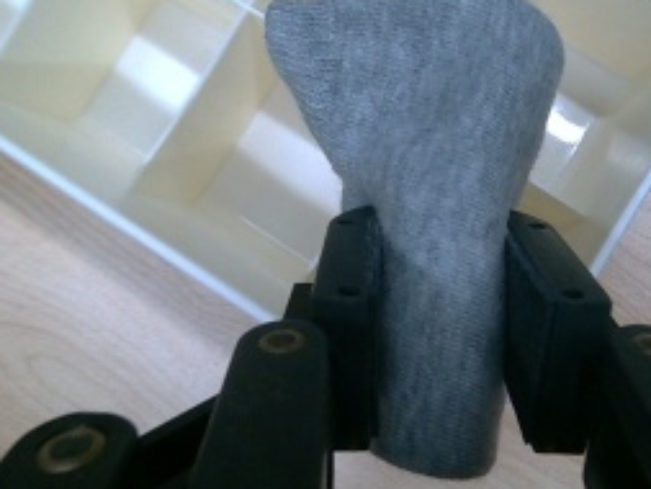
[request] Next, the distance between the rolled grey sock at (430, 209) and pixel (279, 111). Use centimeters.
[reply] 13.4 cm
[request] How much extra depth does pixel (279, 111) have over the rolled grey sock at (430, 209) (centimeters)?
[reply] 12.2 cm
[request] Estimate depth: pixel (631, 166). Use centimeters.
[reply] 13.5 cm
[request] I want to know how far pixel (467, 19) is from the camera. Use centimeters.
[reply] 8.7 cm
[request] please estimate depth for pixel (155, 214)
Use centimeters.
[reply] 16.1 cm
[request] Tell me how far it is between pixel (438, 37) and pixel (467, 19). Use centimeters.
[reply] 0.5 cm
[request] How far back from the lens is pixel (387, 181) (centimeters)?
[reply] 9.4 cm
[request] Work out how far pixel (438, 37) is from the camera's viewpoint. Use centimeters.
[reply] 8.9 cm
